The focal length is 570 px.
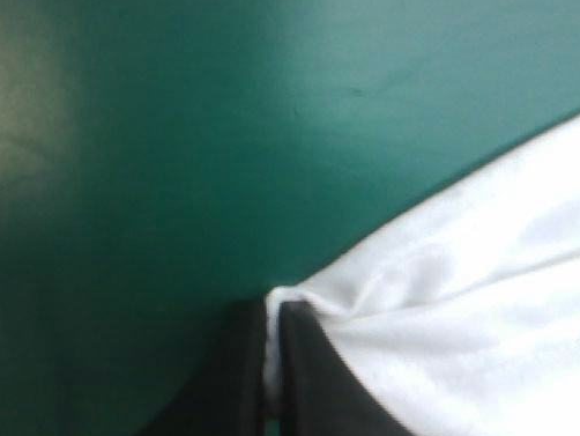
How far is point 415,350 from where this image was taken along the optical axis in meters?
0.121

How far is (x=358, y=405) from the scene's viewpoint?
0.080m

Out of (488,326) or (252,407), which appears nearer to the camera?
(252,407)

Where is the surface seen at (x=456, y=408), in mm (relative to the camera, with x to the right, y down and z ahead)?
(36, 41, 127)

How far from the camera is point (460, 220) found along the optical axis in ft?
0.364

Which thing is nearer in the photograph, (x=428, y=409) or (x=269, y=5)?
(x=269, y=5)

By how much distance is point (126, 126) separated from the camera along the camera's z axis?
3.81 inches

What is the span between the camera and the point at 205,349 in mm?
118

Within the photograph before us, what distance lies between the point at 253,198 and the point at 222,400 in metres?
0.039

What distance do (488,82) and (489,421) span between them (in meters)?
0.074

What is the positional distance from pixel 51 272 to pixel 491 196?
0.084m

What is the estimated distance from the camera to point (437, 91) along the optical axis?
4.01 inches

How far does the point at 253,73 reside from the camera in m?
0.096

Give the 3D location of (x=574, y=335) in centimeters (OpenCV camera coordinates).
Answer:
(5.9, 2.4, 12.3)

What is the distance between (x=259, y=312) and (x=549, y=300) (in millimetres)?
59

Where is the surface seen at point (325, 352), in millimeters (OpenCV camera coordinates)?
(6, 22, 95)

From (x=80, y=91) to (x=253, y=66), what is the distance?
2.9 cm

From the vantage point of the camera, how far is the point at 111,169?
0.327 feet

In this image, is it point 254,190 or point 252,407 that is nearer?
point 252,407

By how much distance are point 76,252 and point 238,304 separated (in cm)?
3.3

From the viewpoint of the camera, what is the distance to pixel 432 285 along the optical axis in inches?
4.53
